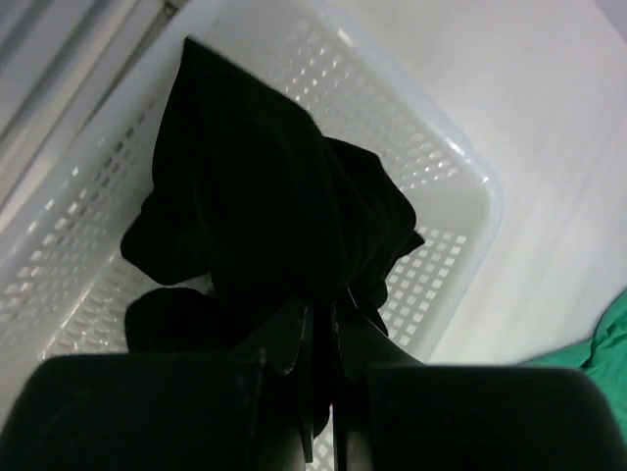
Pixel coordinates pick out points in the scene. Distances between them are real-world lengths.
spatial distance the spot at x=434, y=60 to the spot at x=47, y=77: 13.6 inches
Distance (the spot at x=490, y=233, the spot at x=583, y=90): 12.9 inches
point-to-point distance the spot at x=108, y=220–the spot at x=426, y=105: 9.4 inches
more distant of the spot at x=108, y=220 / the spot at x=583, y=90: the spot at x=583, y=90
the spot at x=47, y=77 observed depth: 10.6 inches
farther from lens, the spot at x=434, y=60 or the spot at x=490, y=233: the spot at x=434, y=60
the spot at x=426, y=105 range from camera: 10.7 inches
